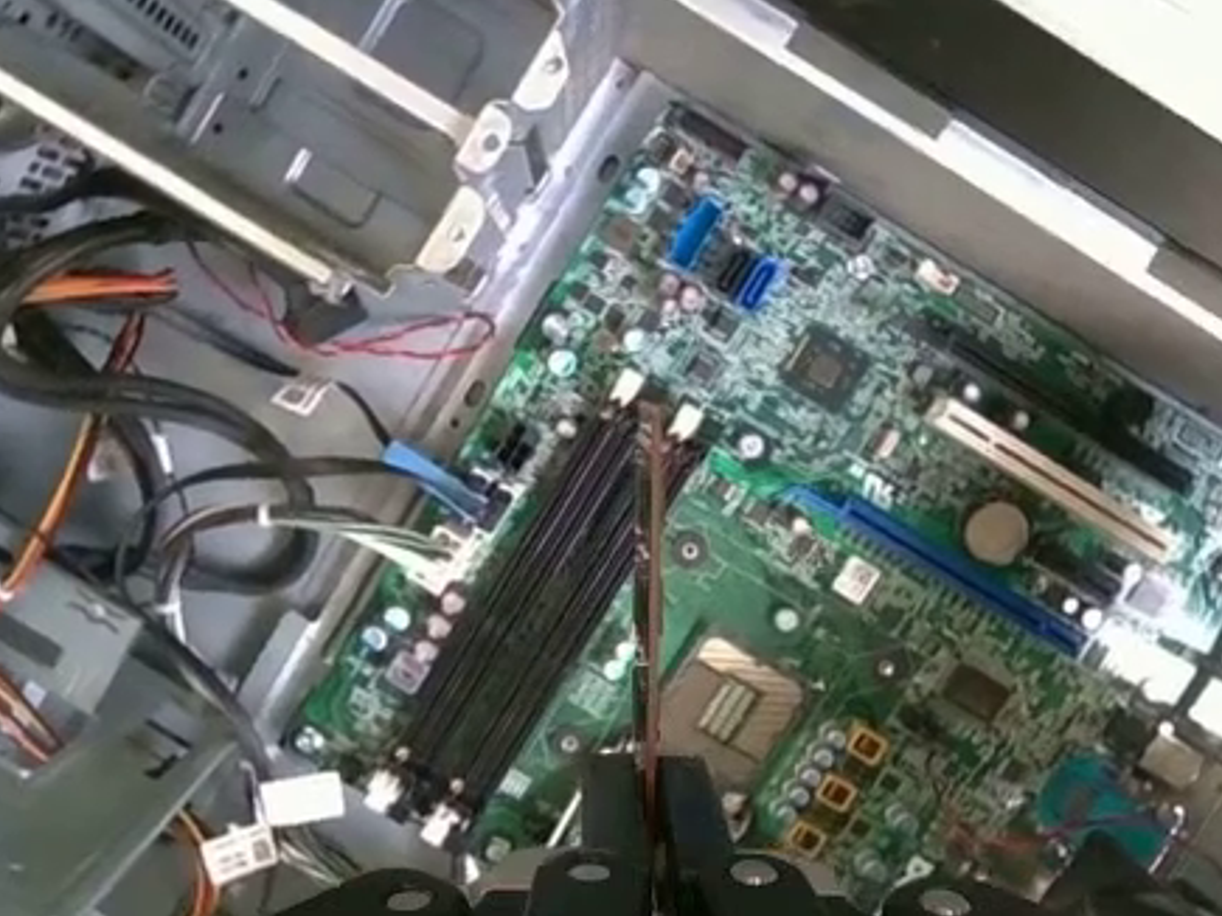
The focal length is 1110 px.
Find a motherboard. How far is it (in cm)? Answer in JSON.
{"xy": [931, 501], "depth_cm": 35.9}
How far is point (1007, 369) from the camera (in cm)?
34.7
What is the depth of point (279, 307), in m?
0.361
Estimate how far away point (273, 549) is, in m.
0.375
